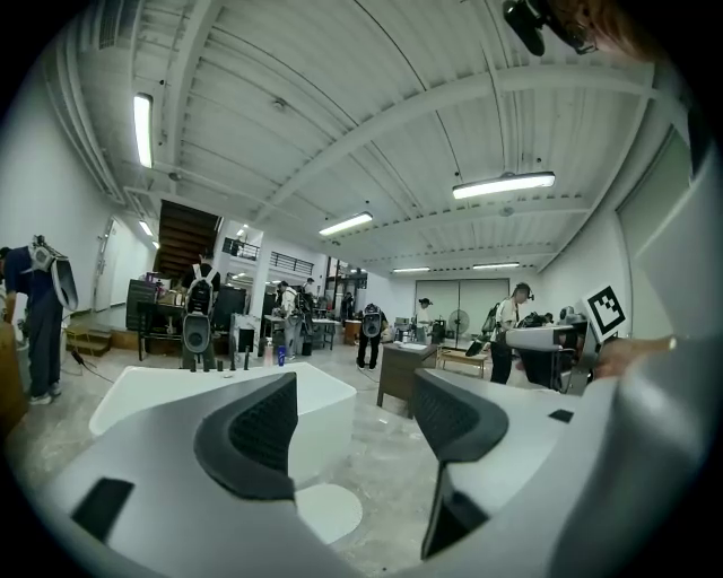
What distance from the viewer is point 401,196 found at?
236.9cm

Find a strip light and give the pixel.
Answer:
[504,185]

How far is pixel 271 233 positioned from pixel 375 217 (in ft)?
7.402

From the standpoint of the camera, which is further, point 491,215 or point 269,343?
point 491,215

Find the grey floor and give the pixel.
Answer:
(390, 462)

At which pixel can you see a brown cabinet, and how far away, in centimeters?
[397, 371], 175.5 centimeters

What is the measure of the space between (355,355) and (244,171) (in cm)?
432.8

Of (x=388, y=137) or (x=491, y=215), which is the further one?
(x=491, y=215)

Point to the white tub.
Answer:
(154, 395)

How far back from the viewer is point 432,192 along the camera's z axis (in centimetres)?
215.7

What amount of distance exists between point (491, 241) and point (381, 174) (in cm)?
304.1

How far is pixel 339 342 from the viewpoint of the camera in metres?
5.315

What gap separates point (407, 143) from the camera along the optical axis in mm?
1439

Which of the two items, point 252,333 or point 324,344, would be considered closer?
point 252,333

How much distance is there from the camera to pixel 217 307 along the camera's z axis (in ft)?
9.106

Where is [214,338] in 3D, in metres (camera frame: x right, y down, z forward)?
(-2.632, 0.883, 2.539)

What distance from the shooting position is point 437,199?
2.276 m

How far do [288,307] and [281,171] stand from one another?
2.328 m

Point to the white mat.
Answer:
(323, 509)

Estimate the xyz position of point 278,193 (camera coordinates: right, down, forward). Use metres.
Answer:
(-1.254, -1.557, 2.372)

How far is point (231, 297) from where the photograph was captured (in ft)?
9.716

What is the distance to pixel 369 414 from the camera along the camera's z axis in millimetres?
1627
